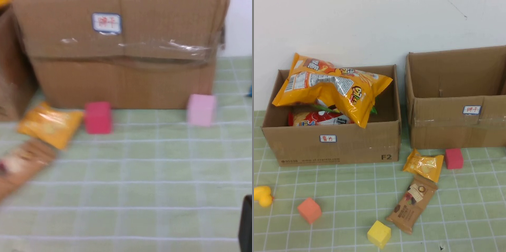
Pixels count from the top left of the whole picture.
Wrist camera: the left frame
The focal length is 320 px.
I'm wondering how far pixel (14, 158) is from the packet at (50, 125). 2.9 in
Range to the packet at (50, 125)? 19.9 in
What's the range from the camera to pixel (5, 65)? 19.9 in
camera to pixel (114, 106) distance pls 22.2 in
I'm trying to tell which is farther from the camera, pixel (31, 75) or pixel (144, 73). Pixel (31, 75)
